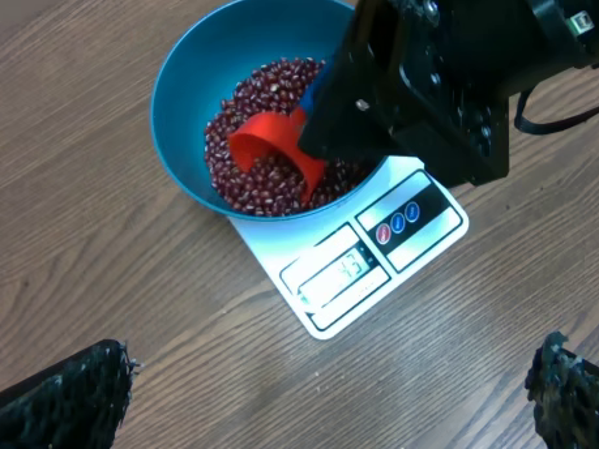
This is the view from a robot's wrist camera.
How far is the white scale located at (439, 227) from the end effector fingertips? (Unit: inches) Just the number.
9.9
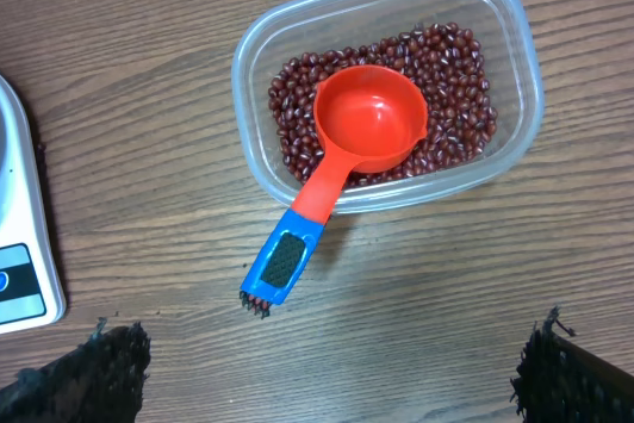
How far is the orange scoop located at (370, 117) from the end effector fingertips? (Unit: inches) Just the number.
6.9
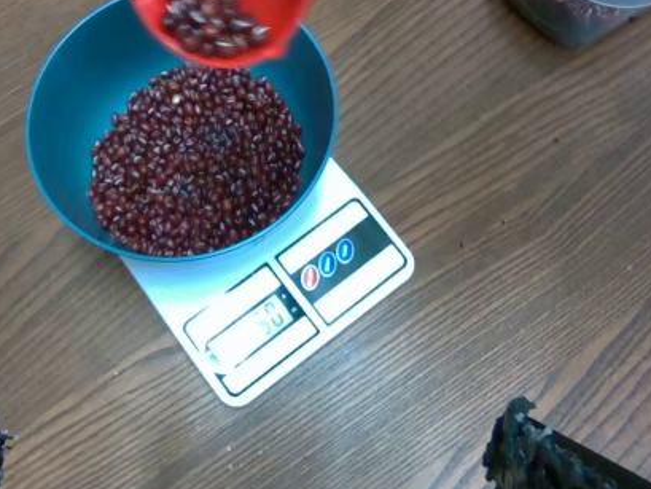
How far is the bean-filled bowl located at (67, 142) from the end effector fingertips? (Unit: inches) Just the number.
10.3
